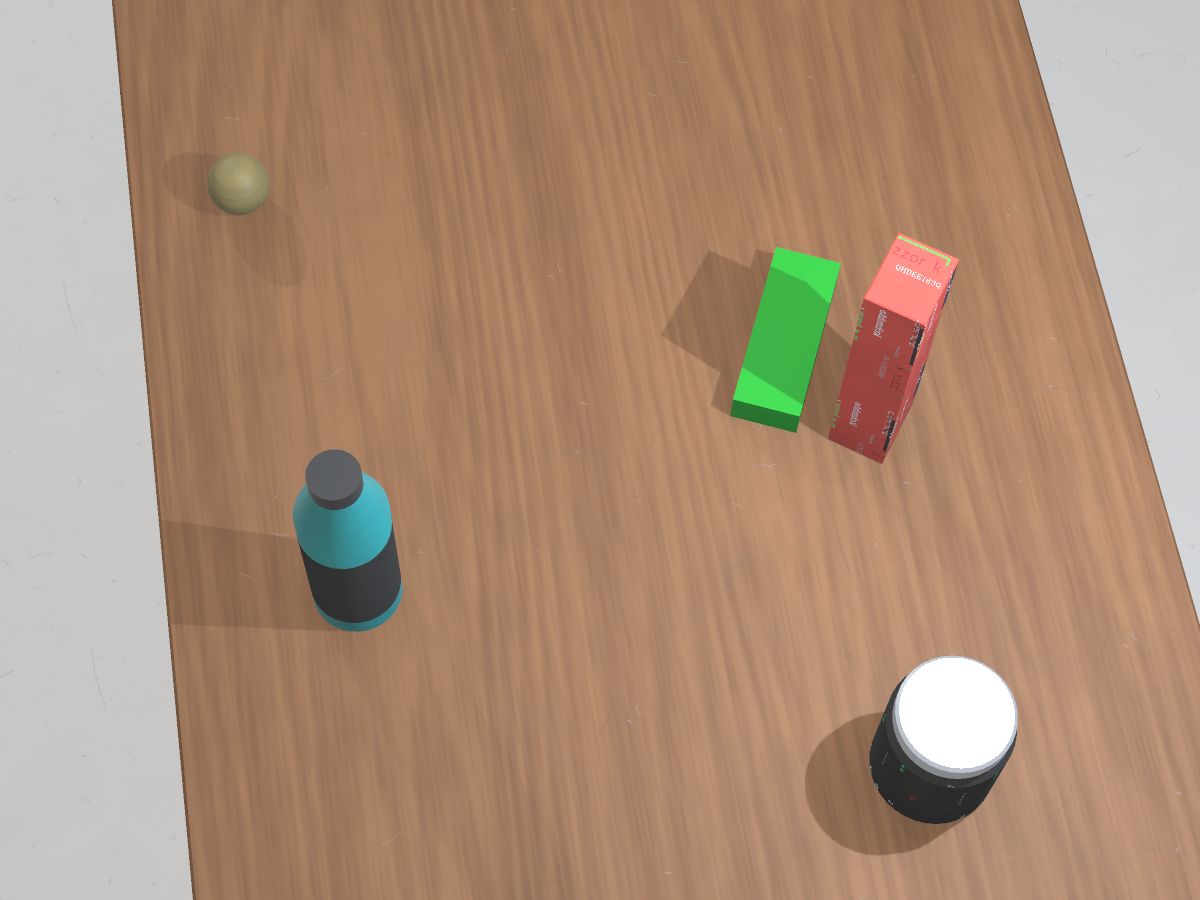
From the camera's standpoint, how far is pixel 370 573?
1.30m

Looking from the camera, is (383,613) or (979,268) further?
(979,268)

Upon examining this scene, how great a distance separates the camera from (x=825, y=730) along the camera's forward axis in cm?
135.0

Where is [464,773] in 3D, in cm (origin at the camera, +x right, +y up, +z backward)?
(-7.8, -18.7, -133.5)

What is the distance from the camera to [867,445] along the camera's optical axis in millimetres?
1411

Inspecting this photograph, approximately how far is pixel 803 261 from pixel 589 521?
8.56 inches

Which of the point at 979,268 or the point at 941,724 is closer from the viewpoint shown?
the point at 941,724

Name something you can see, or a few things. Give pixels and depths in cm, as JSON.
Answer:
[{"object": "jar", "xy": [943, 739], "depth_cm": 124.7}, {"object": "box", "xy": [891, 346], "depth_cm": 129.5}]

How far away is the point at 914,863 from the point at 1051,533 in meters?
0.23

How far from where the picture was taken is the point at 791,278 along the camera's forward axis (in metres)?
1.45

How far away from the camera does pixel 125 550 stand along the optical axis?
83.19 inches

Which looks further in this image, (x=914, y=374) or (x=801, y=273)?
(x=801, y=273)

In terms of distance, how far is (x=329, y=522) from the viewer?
1248 mm

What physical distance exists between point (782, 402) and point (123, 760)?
867mm

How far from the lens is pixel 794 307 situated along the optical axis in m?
1.44

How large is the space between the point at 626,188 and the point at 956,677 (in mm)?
421

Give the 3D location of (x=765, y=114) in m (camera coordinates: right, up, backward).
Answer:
(0.110, 0.222, -1.530)

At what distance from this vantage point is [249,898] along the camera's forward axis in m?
1.30
